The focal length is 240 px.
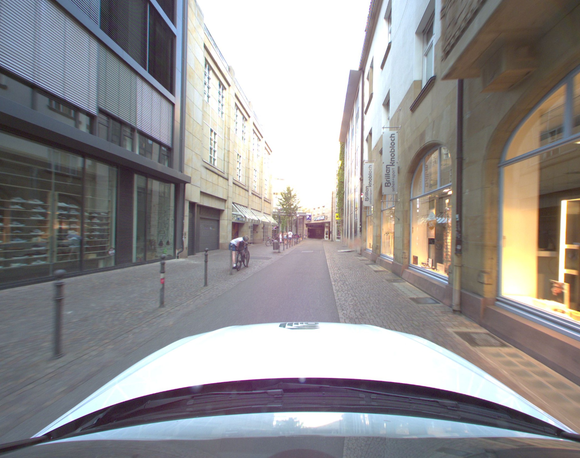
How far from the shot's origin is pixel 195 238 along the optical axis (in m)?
14.8

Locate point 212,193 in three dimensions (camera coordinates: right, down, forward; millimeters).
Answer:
(-5241, -2350, 16584)

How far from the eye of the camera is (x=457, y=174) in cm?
437

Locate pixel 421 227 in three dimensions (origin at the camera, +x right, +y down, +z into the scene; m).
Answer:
(4.22, -0.04, 7.66)

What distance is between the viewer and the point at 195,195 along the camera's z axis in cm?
1426

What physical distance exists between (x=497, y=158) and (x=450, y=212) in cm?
127

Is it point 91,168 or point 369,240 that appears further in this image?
point 369,240

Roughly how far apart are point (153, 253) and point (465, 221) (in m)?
11.4

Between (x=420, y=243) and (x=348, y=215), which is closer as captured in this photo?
(x=420, y=243)

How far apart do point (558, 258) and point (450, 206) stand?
1707 millimetres

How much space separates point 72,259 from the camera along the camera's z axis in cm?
887

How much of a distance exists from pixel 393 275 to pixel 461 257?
3.75 m

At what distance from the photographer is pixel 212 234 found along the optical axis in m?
18.3

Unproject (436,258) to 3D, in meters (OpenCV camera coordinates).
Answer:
(3.97, 0.80, 6.45)

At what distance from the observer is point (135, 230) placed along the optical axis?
33.6ft

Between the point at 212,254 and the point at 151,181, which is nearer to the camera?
the point at 151,181

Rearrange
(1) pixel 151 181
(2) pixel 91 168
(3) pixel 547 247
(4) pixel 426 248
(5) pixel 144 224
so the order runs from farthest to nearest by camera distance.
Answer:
(5) pixel 144 224, (1) pixel 151 181, (2) pixel 91 168, (4) pixel 426 248, (3) pixel 547 247

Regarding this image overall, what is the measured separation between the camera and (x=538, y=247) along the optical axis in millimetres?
4312

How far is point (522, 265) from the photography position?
378 centimetres

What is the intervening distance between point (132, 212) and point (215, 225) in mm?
9162

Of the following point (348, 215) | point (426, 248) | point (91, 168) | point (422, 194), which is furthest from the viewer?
point (348, 215)

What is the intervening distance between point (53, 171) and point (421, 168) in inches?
855

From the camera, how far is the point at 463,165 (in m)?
4.35
